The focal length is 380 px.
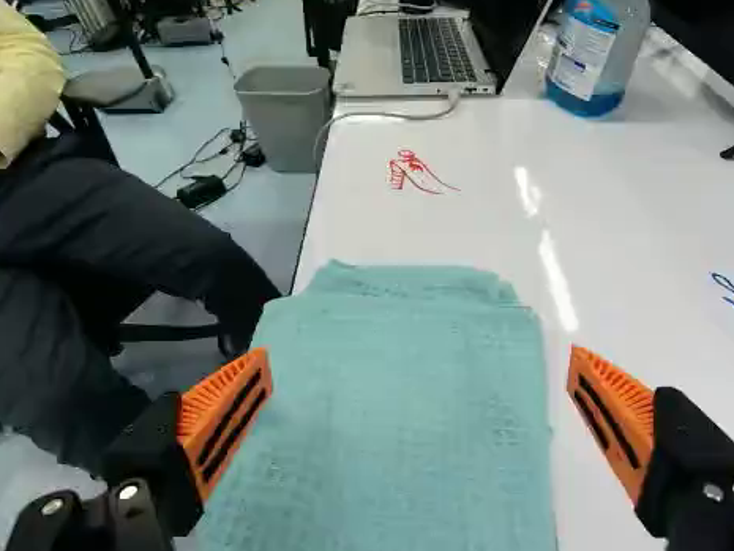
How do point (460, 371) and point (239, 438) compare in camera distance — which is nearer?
point (239, 438)

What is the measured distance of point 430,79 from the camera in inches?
20.18

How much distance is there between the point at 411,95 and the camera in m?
0.499

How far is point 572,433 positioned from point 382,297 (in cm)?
14.9

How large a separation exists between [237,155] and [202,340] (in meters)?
1.036

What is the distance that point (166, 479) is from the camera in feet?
0.394

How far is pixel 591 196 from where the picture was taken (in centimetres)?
34.7

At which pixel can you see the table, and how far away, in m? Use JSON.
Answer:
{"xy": [714, 243], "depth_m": 0.293}

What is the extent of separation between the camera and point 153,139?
6.860 ft

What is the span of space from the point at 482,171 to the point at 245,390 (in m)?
0.321

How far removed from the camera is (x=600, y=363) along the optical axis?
5.75 inches

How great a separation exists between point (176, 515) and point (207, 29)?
3586 millimetres

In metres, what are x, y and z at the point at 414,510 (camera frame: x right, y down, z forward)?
(0.023, 0.115, 0.183)

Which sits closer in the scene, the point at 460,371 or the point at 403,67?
the point at 460,371

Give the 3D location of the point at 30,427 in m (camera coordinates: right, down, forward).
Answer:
(-0.472, 0.214, 0.583)

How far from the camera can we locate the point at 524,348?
23.8cm

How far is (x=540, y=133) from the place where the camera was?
0.428 m

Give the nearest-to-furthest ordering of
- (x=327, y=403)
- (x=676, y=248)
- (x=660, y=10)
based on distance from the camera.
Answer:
1. (x=327, y=403)
2. (x=676, y=248)
3. (x=660, y=10)
